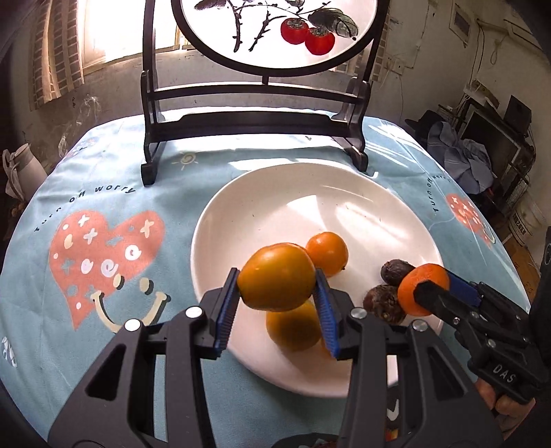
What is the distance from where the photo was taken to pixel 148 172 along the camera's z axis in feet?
0.803

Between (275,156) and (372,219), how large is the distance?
169mm

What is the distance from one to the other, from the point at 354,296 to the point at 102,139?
1.693 feet

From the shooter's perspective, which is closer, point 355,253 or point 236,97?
point 355,253

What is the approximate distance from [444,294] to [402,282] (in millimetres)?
40

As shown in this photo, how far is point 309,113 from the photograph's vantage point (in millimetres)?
327

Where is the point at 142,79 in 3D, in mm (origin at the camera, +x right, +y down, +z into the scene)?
(-173, -180, 189)

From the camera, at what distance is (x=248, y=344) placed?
0.123 metres

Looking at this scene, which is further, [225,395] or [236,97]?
[236,97]

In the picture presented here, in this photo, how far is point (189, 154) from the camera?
0.292 meters

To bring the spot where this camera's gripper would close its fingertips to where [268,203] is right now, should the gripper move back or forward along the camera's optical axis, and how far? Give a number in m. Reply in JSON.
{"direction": "forward", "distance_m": 0.110}

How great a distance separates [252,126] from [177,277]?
9.91 inches

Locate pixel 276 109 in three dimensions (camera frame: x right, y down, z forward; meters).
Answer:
(0.002, -0.181, 0.321)

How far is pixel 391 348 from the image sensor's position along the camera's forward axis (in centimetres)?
6.1

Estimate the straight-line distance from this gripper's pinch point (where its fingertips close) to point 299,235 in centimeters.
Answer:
9.4

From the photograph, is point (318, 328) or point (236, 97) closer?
point (318, 328)

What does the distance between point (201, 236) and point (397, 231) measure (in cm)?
22.6

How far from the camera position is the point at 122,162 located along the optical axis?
0.267 metres

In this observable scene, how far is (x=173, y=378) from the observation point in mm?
42

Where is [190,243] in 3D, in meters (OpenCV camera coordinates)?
(-0.083, 0.025, 0.195)

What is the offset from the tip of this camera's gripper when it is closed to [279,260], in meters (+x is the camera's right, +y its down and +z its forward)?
(0.002, -0.015, -0.030)

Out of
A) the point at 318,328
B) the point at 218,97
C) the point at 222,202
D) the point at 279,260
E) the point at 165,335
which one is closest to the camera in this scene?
the point at 165,335

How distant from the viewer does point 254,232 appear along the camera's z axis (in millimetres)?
214

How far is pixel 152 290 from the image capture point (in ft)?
0.511

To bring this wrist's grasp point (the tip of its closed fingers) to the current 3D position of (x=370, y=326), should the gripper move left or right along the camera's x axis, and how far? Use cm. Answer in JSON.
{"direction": "right", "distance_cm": 3.6}

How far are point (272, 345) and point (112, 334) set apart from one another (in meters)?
0.134

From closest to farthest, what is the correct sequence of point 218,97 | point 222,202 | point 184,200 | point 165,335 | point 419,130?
point 165,335 → point 222,202 → point 184,200 → point 218,97 → point 419,130
